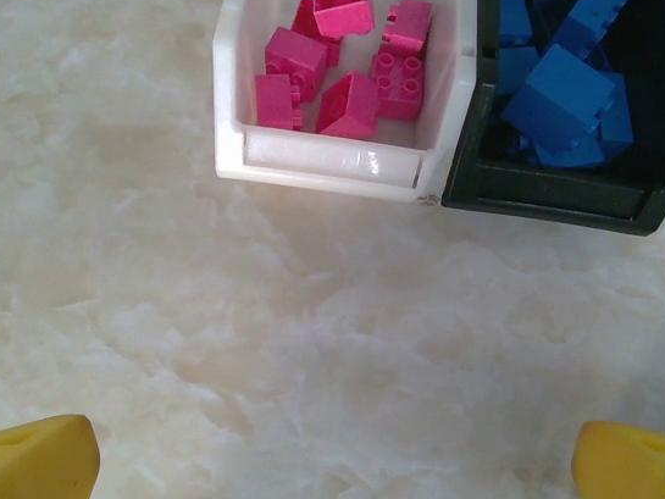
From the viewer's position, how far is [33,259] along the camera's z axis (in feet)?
0.848

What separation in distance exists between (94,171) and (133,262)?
6.2 centimetres

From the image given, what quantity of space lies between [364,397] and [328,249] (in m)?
0.084

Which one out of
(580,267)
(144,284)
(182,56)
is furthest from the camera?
(182,56)

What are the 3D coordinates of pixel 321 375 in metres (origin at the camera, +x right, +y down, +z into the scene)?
(-0.006, 0.066, 0.252)

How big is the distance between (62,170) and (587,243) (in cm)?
31.4

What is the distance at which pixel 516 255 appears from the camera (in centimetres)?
28.4

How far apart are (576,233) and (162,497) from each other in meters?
0.273

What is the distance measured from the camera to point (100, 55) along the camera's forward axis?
305 millimetres

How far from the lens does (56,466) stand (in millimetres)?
80

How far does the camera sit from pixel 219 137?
0.790ft

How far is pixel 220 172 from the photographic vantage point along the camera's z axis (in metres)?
0.251

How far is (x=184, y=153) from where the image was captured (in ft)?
0.943

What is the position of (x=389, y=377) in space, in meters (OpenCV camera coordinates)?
(0.031, 0.068, 0.254)

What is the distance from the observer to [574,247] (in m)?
0.289

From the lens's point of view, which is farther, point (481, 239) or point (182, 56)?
point (182, 56)

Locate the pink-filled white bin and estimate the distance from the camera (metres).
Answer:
(333, 165), 0.248 metres

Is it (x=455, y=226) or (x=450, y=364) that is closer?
(x=450, y=364)

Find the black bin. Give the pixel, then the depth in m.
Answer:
(547, 204), 0.256 m
